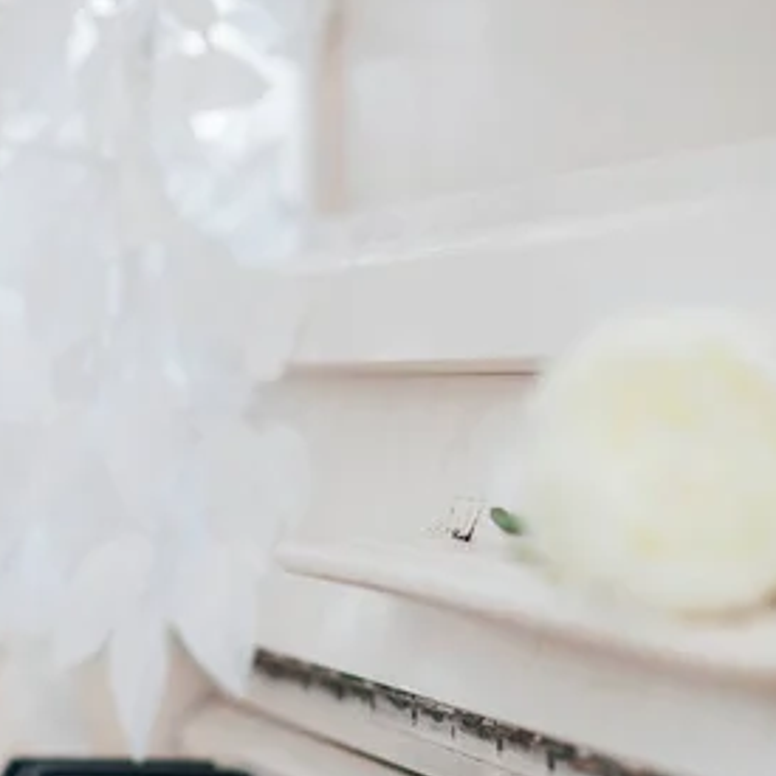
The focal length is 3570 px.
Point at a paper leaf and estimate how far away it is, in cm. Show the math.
Pixel: (139, 675)
Edges: (136, 754), (142, 608)
Apparent size = √((142 − 136)² + (754 − 608)²) = 146 px
Physical size ≈ 5.8 cm
Depth = focal length × physical size / apparent size = 3570 × 5.8 / 146 = 141.8 cm
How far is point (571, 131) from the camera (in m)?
1.217
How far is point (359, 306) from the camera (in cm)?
130.1
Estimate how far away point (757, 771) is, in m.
0.980
